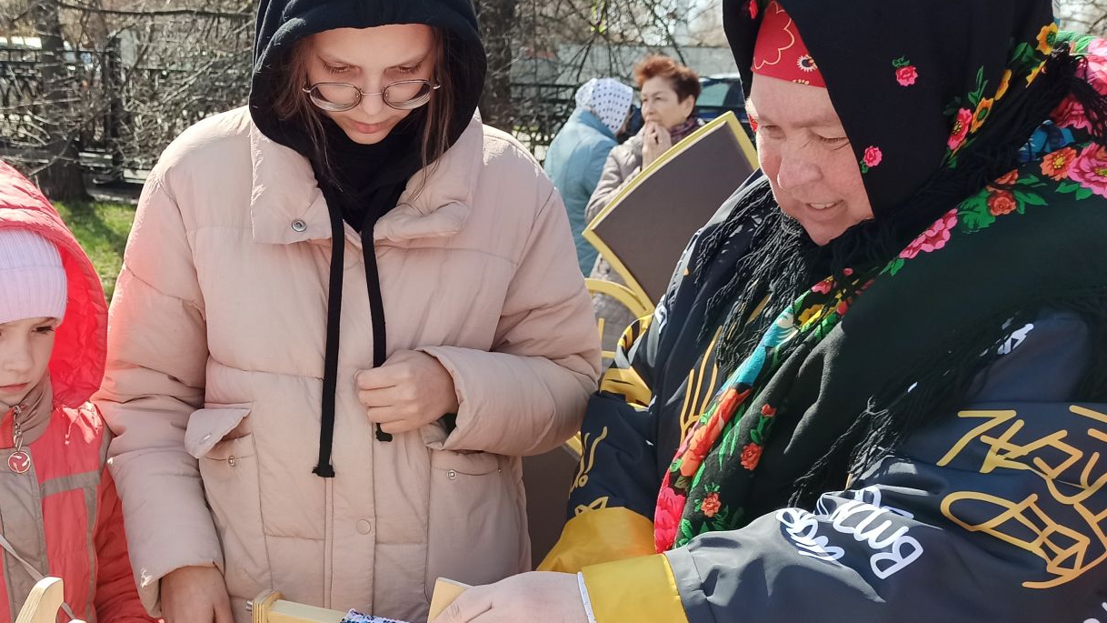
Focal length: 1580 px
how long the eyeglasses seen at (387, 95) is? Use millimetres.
About 133 mm.
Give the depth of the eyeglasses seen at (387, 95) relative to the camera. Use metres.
About 1.595 m.
